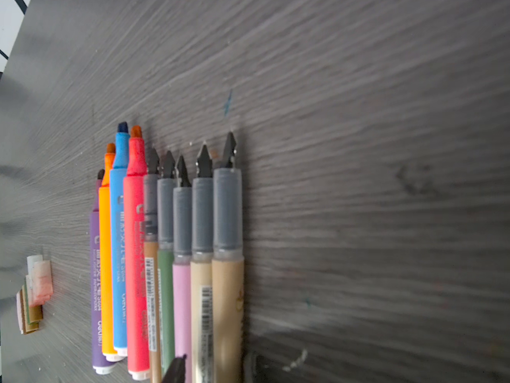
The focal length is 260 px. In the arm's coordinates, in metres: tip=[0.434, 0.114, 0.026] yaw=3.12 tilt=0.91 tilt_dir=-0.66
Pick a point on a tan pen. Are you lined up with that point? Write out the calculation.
Tan pen: at (200, 268)
Going straight down, the gripper lands at: (219, 367)
Offset right in the picture ~ -0.007 m
Offset up in the picture ~ 0.033 m
Picture right, in the arm's axes = (cos(yaw), sin(yaw)) = (cos(3.12), sin(3.12)) = (-1.000, 0.022)
Picture up, in the arm's axes = (-sin(yaw), cos(yaw)) = (-0.022, -1.000)
Move = offset right * picture right + offset up * picture up = -0.007 * (-1.000, 0.022) + 0.033 * (-0.022, -1.000) = (0.006, -0.033) m
New position = tip + move = (0.434, 0.114) + (0.006, -0.033) = (0.440, 0.081) m
Distance to move = sqrt(0.006**2 + (-0.033)**2) = 0.034 m
Lined up (within 0.02 m)? 0.034 >= 0.02, so no
